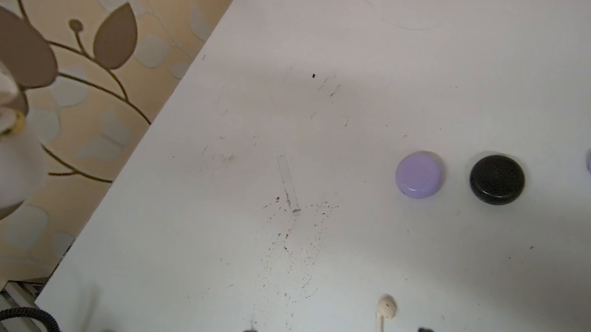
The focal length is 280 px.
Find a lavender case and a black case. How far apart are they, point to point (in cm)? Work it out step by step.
Lavender case: at (420, 175), depth ≈ 30.5 cm
Black case: at (497, 179), depth ≈ 28.3 cm
Offset in the image plane ≈ 6.9 cm
Depth offset = 30.5 − 28.3 = 2.2 cm
Distance = √(offset in the image plane² + depth offset²) = √(6.9² + 2.2²) = 7.2 cm
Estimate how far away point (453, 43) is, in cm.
38.5
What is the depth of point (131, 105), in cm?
53.6
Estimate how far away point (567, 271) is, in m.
0.252
